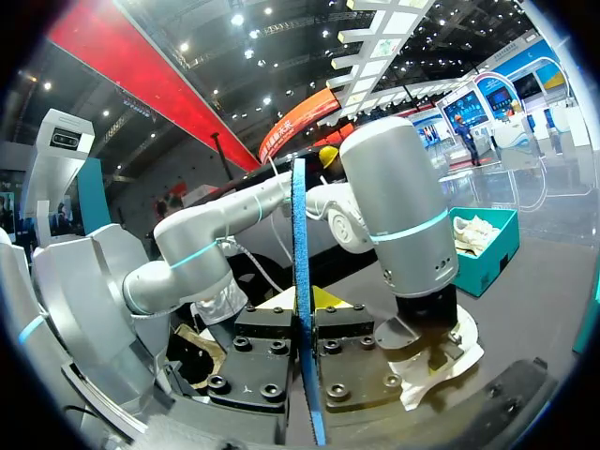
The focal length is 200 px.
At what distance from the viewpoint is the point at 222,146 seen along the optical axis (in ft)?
19.924

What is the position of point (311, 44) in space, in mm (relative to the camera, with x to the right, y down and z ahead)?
(214, -4856, 4087)

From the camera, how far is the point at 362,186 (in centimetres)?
18.9

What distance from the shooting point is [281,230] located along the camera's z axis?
2660mm

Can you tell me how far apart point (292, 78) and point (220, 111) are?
2531mm

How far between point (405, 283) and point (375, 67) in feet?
24.958

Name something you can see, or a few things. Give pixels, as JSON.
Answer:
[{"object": "insole", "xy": [302, 309]}]

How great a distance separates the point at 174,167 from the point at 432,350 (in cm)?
760.6

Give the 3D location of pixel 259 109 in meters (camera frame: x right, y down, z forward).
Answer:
(-1.527, -3.620, 5.959)

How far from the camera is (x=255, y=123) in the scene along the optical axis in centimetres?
645.9

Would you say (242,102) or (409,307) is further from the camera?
(242,102)

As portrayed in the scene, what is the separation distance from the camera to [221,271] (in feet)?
1.202

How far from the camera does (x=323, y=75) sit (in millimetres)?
5498

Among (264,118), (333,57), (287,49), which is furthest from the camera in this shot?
(264,118)

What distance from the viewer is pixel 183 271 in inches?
12.65

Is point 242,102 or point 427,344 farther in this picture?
point 242,102

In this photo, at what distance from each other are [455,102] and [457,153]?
2.483 m

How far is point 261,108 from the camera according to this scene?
19.495 ft
